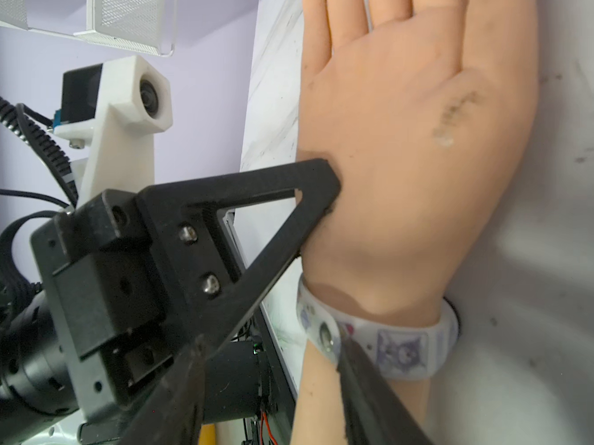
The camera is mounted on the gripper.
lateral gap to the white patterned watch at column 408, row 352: Right: 4.5 cm.
